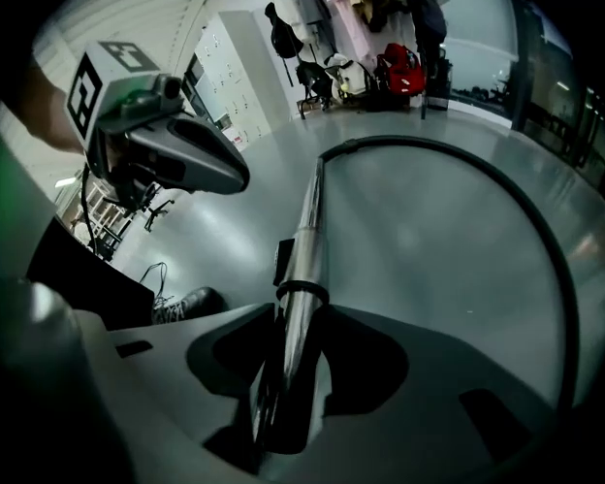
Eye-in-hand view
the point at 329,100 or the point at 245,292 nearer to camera point at 245,292
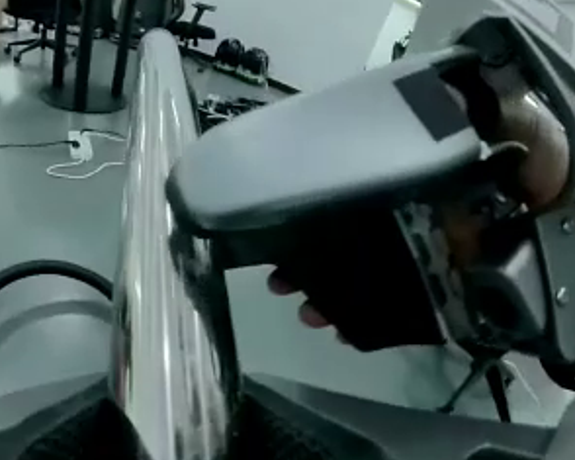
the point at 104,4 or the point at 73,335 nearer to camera point at 73,335
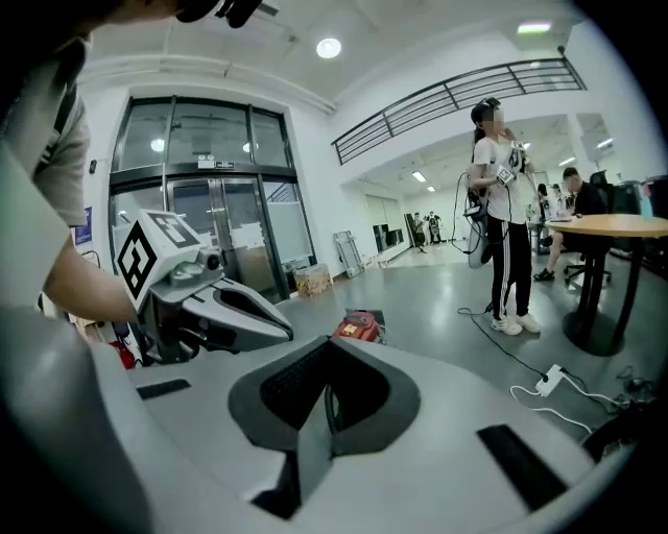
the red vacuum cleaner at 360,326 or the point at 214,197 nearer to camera red vacuum cleaner at 360,326
